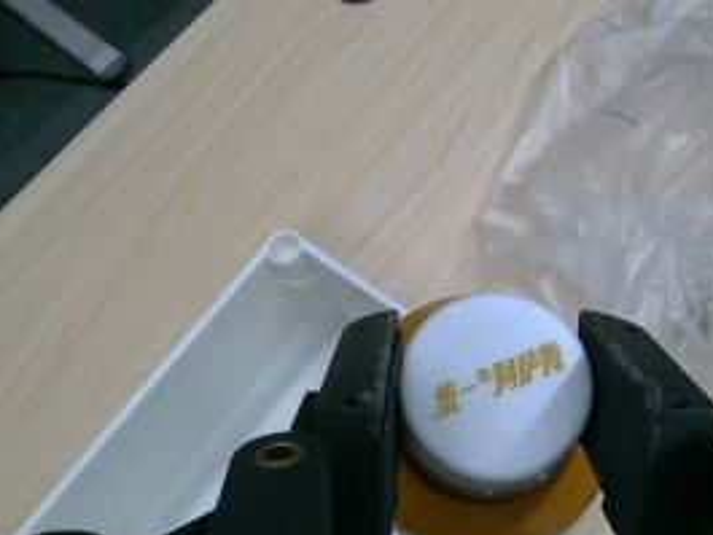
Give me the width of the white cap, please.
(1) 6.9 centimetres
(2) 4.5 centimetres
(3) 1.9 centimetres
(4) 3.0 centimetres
(4)
